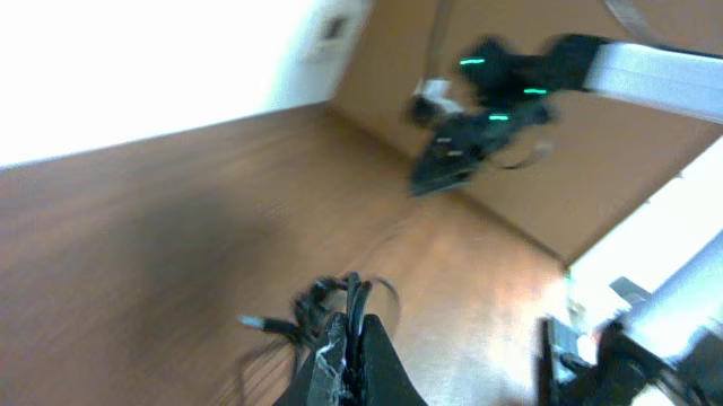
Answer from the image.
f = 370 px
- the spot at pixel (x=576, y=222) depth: 93 centimetres
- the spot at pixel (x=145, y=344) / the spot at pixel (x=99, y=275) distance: 9 centimetres
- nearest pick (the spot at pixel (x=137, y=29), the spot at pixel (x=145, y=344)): the spot at pixel (x=145, y=344)
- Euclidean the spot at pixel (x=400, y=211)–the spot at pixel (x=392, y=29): 51 centimetres
